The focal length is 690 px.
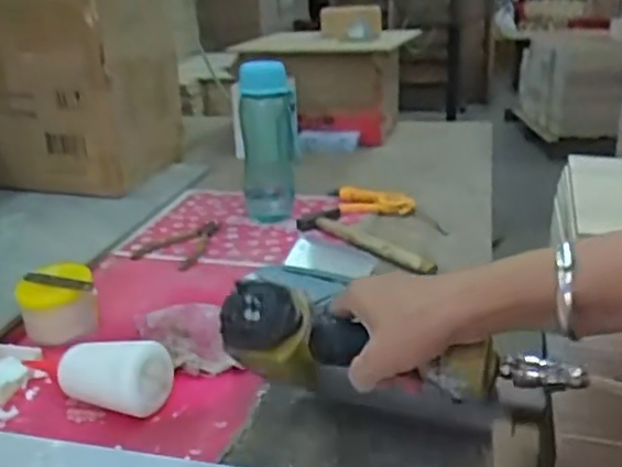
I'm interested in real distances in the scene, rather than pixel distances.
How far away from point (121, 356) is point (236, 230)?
43.8cm

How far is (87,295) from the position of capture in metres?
0.73

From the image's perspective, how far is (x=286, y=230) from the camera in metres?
1.02

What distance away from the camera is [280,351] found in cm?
49.7

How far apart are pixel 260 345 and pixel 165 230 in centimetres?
57.5

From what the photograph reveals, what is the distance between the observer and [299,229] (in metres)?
1.02

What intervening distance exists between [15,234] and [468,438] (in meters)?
0.69

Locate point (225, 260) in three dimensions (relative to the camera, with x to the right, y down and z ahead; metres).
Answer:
(-0.117, 0.037, 0.938)

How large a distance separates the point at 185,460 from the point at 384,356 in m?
0.20

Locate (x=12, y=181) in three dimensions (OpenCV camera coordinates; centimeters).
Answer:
(-51.5, -9.0, 118.9)

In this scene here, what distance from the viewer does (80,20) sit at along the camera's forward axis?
105.0cm

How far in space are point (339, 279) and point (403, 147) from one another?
2.170 ft

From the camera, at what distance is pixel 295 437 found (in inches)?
23.12

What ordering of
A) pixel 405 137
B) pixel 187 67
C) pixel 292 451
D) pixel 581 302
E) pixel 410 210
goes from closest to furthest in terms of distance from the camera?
1. pixel 581 302
2. pixel 292 451
3. pixel 410 210
4. pixel 405 137
5. pixel 187 67

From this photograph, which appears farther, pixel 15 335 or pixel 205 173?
pixel 205 173

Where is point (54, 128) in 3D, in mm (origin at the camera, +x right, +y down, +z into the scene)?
(-419, -172, 1124)

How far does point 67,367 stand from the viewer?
63.2 centimetres

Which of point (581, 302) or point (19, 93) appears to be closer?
point (581, 302)

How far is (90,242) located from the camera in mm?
995

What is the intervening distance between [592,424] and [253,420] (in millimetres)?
305

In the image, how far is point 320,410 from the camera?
62.0 centimetres

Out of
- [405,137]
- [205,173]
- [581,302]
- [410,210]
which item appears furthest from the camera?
[405,137]

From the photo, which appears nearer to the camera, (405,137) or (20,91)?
(20,91)
